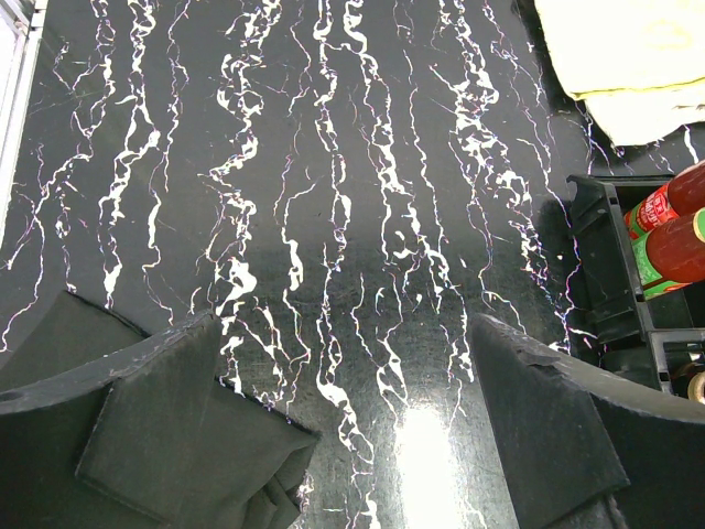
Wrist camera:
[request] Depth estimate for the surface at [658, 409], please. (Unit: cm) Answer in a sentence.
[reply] The distance from the camera to the surface at [658, 409] comes out to 6.9 cm.
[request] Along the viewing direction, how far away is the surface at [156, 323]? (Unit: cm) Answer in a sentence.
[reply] The scene depth at the surface at [156, 323] is 40.1 cm.
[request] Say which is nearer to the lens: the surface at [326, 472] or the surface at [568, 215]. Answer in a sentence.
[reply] Of the surface at [326, 472] and the surface at [568, 215], the shallower in depth is the surface at [326, 472].
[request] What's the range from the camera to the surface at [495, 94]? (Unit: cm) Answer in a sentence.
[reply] From the viewpoint of this photo, the surface at [495, 94] is 50.7 cm away.
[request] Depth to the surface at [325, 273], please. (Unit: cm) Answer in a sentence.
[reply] The scene depth at the surface at [325, 273] is 42.4 cm.
